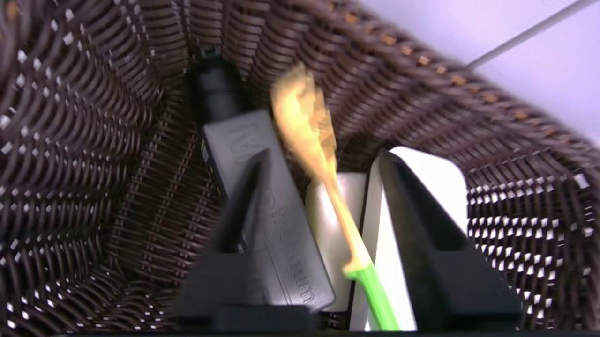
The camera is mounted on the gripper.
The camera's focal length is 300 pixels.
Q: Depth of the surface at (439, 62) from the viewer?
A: about 15.0 cm
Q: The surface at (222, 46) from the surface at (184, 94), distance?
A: about 5.8 cm
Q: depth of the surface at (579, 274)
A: about 17.0 cm
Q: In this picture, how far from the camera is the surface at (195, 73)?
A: about 16.0 cm
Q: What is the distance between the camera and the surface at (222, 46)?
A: about 16.9 cm
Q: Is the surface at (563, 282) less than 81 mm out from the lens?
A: no
